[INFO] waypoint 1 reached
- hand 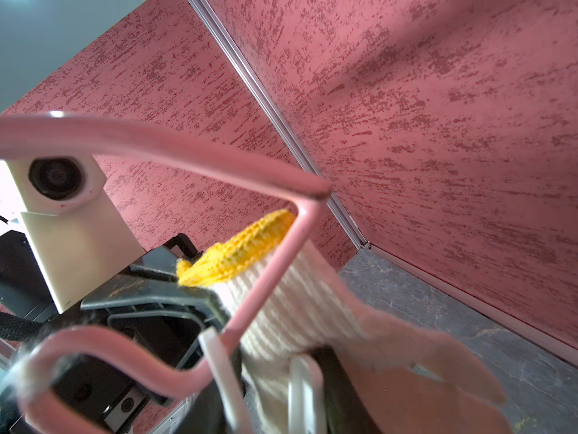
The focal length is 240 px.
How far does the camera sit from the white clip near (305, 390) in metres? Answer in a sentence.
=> It's about 0.069 m away.
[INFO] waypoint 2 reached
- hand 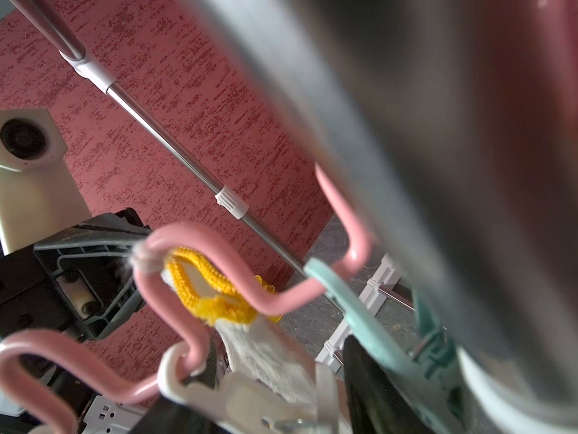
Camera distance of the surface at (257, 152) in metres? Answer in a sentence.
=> It's 0.808 m away.
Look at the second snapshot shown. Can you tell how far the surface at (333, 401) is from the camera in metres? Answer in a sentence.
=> I'd estimate 0.074 m.
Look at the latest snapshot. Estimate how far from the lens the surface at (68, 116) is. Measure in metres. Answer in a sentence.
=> The surface at (68, 116) sits about 0.569 m away.
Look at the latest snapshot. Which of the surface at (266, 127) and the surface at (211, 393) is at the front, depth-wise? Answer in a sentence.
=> The surface at (211, 393) is nearer the lens.
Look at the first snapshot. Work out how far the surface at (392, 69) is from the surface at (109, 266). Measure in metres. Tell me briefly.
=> 0.345 m
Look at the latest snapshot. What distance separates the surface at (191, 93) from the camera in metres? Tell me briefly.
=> Somewhere near 0.694 m.
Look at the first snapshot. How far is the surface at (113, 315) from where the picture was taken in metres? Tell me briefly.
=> Approximately 0.107 m.
